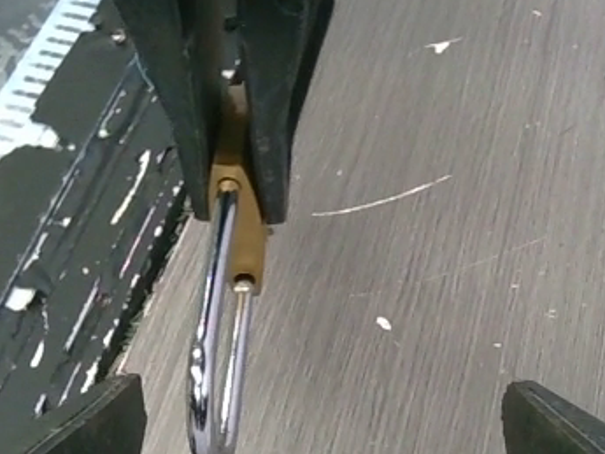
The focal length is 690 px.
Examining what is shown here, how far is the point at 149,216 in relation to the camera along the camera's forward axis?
376mm

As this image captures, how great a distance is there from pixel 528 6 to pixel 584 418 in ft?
1.28

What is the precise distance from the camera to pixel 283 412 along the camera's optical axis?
316 millimetres

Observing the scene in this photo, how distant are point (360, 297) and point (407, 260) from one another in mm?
33

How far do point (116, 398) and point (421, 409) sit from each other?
0.690ft

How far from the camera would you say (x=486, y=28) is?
0.44m

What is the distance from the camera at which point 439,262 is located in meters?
0.35

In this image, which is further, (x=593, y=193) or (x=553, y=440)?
(x=593, y=193)

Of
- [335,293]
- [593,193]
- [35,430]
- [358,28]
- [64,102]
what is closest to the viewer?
[35,430]

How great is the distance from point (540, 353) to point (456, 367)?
0.04m

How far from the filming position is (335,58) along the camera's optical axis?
431 mm

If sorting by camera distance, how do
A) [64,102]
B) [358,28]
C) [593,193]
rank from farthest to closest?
1. [358,28]
2. [64,102]
3. [593,193]

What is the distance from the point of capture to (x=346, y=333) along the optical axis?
33.6cm

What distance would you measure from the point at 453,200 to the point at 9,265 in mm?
236

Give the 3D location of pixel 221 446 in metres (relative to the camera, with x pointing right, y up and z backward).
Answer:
(-0.021, -0.056, -0.171)

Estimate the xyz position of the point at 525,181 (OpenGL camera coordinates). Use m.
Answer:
(0.123, 0.025, -0.380)

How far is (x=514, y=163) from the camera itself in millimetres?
386

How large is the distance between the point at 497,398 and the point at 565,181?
0.14m

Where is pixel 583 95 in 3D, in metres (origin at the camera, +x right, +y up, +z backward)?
(0.166, 0.077, -0.411)

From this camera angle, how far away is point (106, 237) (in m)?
0.37

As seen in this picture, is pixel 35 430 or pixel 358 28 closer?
pixel 35 430

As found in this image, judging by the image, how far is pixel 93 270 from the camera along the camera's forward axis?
14.14 inches

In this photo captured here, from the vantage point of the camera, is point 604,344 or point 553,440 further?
point 604,344
